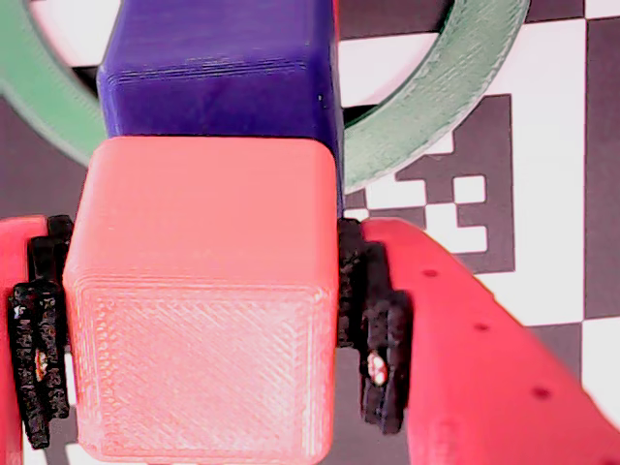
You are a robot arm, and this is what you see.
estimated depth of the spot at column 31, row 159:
5.4 in
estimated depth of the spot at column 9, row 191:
5.5 in
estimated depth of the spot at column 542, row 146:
5.2 in
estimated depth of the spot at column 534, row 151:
5.3 in
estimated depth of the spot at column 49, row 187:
5.5 in
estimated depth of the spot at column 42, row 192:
5.5 in
